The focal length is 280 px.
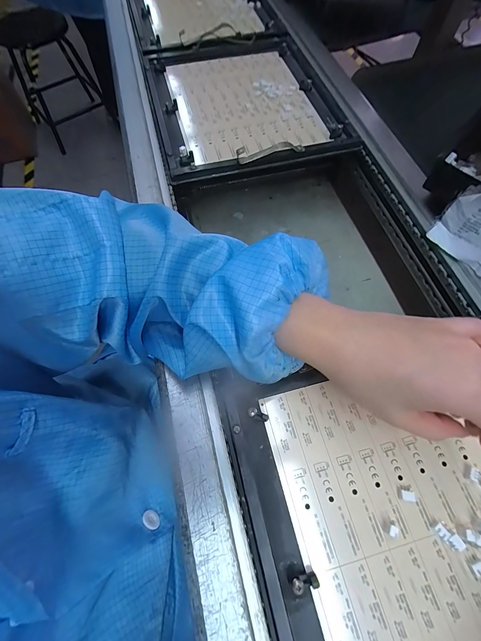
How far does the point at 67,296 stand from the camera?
223mm

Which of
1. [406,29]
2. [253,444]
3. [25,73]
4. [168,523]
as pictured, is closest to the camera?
[253,444]

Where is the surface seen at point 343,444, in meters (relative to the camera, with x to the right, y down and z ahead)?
(0.088, 0.107, 0.243)

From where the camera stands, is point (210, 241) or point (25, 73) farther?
point (25, 73)

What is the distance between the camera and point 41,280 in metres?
0.21

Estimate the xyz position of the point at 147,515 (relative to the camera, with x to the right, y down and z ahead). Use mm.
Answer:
(-98, 206, 298)

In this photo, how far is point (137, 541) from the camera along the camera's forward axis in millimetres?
268

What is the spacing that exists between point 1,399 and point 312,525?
0.24 meters

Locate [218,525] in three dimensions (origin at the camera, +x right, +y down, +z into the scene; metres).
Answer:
(-0.016, 0.154, 0.212)

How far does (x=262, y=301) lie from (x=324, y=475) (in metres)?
0.16

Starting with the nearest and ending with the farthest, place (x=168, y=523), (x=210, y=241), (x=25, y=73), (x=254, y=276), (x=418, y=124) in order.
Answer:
(x=254, y=276)
(x=210, y=241)
(x=168, y=523)
(x=418, y=124)
(x=25, y=73)

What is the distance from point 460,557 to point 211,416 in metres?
0.21

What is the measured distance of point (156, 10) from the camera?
68.2 cm

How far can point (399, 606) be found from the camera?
20.0 centimetres

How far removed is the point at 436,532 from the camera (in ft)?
0.71

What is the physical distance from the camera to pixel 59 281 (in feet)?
0.71

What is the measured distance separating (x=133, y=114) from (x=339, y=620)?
605 mm

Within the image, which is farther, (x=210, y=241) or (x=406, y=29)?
(x=406, y=29)

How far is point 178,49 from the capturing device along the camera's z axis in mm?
506

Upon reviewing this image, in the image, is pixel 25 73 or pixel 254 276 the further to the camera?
pixel 25 73

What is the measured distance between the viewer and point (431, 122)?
0.47 meters

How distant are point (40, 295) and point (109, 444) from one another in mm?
155

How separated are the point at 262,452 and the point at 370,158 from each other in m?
0.40
